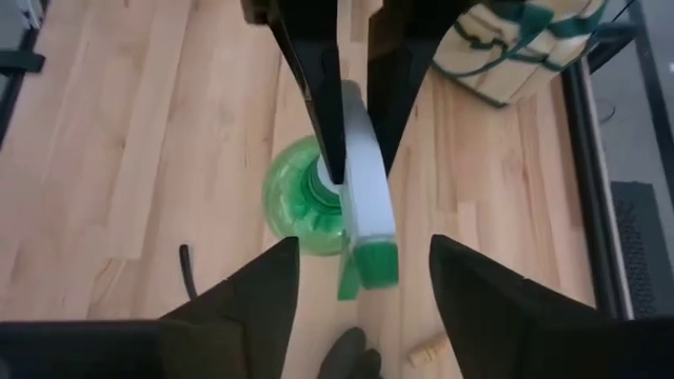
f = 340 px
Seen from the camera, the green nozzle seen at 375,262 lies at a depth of 11.1 cm.
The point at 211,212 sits 40.3 cm from the camera.
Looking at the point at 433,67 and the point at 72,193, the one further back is the point at 433,67.
